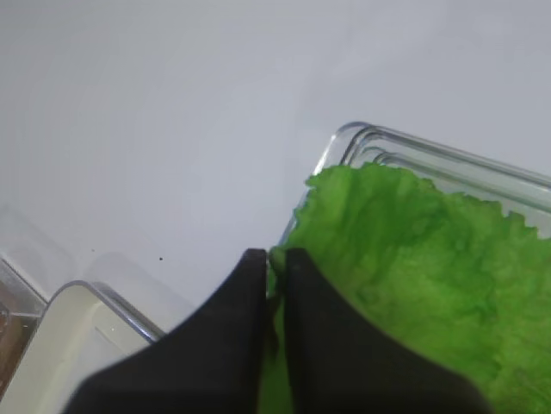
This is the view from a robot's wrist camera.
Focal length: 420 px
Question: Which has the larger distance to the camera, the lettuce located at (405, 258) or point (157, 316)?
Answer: point (157, 316)

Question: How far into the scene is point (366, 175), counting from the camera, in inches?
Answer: 5.4 in

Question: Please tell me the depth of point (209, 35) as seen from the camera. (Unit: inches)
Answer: 12.8 in

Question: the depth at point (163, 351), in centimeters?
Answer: 6.6 cm

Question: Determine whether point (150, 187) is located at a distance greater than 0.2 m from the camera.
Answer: yes

